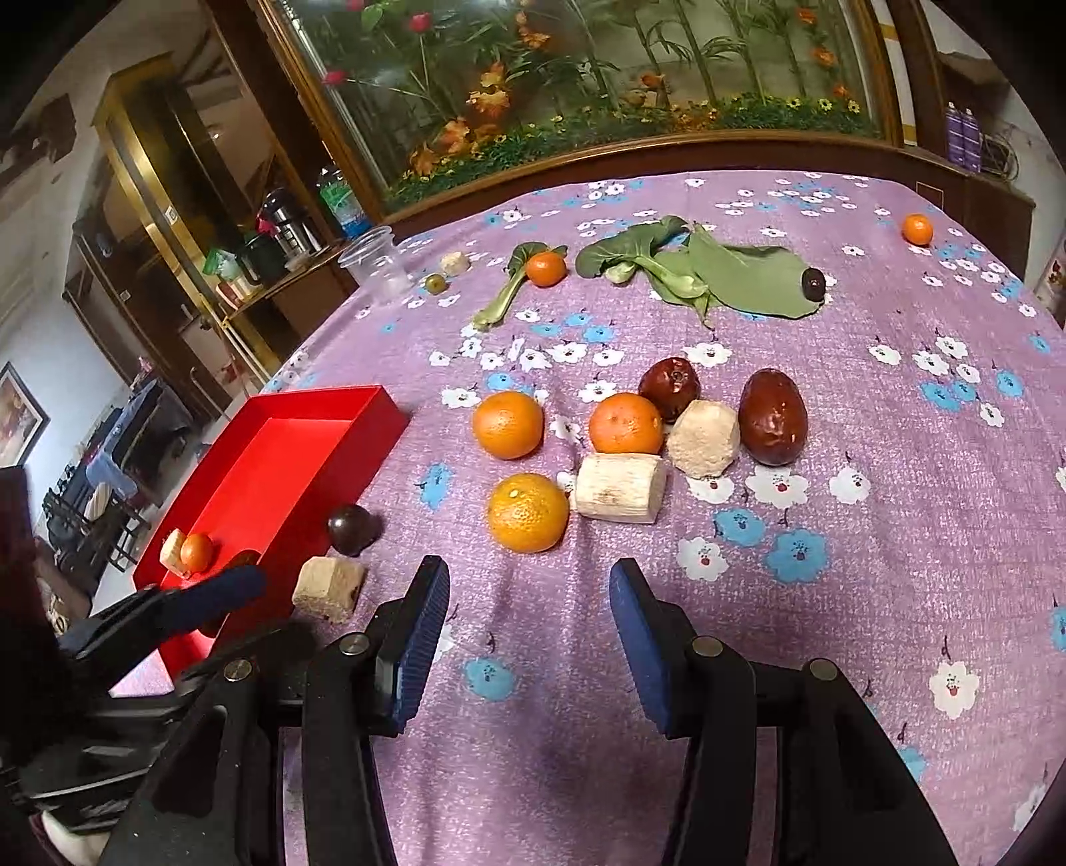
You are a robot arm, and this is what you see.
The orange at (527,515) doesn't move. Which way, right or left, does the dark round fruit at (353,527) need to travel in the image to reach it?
right

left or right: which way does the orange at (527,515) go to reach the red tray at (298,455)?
left

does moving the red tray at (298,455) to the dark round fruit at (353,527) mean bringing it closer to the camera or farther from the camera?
closer

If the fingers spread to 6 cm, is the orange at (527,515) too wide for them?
no

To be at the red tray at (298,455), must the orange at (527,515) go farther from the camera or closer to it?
farther

